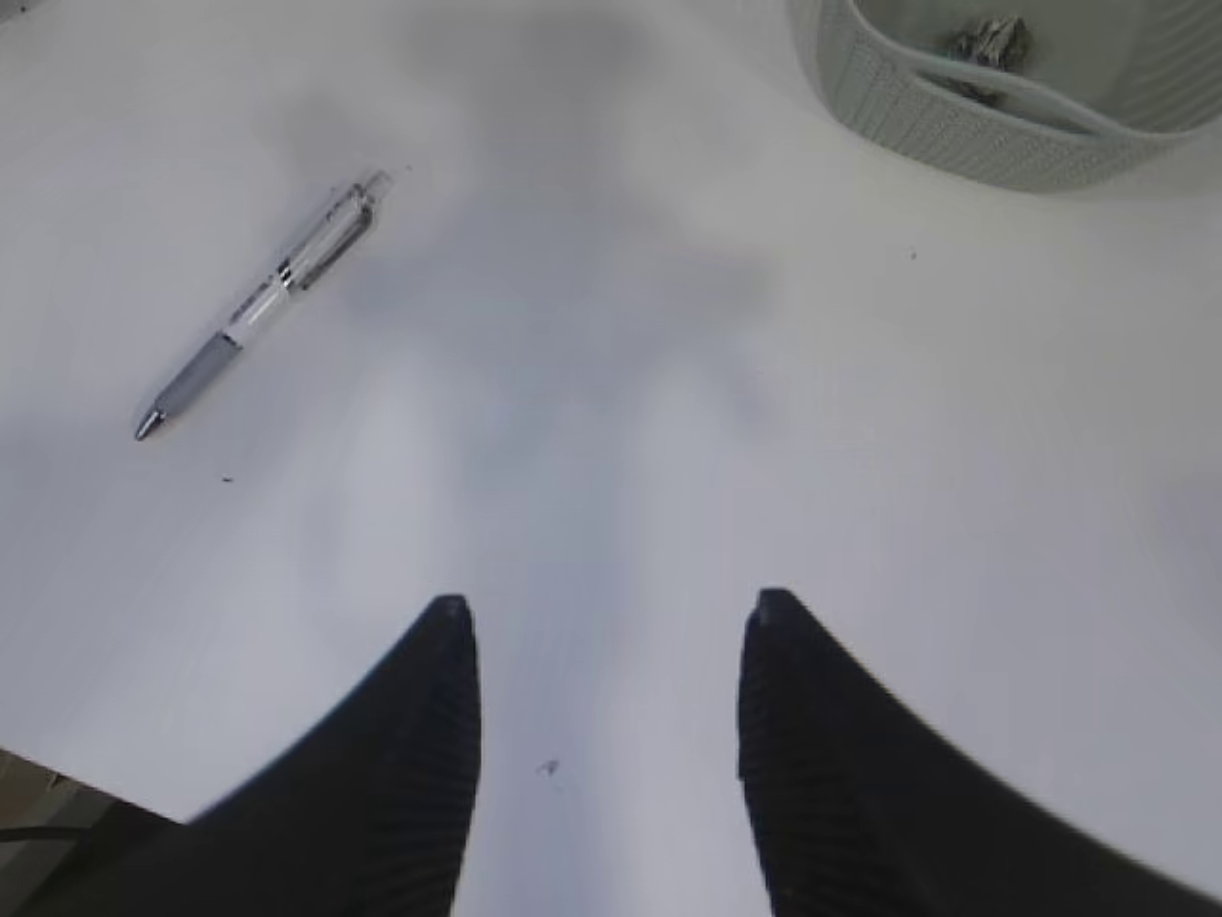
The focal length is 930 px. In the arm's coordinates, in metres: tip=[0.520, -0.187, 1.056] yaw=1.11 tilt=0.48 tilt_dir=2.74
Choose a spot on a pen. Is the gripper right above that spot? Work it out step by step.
Pen: pixel (258, 308)
Going straight down, the gripper lands at: (611, 514)
Error right in the picture: about -0.148 m
Error up in the picture: about 0.086 m
Picture right, in the arm's axes = (cos(yaw), sin(yaw)) = (cos(1.11), sin(1.11)) = (0.445, 0.896)
Picture up, in the arm's axes = (-sin(yaw), cos(yaw)) = (-0.896, 0.445)
Move = error right * picture right + error up * picture up = -0.148 * (0.445, 0.896) + 0.086 * (-0.896, 0.445) = (-0.143, -0.094) m
New position = tip + move = (0.520, -0.187) + (-0.143, -0.094) = (0.377, -0.281) m
Length of the move = sqrt((-0.143)^2 + (-0.094)^2) = 0.171 m
Lined up (within 0.02 m)? 0.171 >= 0.02, so no
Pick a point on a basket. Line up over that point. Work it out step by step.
Basket: pixel (955, 115)
Going straight down, the gripper lands at: (611, 514)
Error right in the picture: about 0.124 m
Error up in the picture: about 0.145 m
Picture right, in the arm's axes = (cos(yaw), sin(yaw)) = (cos(1.11), sin(1.11)) = (0.445, 0.896)
Picture up, in the arm's axes = (-sin(yaw), cos(yaw)) = (-0.896, 0.445)
Move = error right * picture right + error up * picture up = 0.124 * (0.445, 0.896) + 0.145 * (-0.896, 0.445) = (-0.075, 0.176) m
New position = tip + move = (0.520, -0.187) + (-0.075, 0.176) = (0.445, -0.011) m
Length of the move = sqrt((-0.075)^2 + 0.176^2) = 0.191 m
Lined up before the move (within 0.02 m)? 0.191 >= 0.02, so no
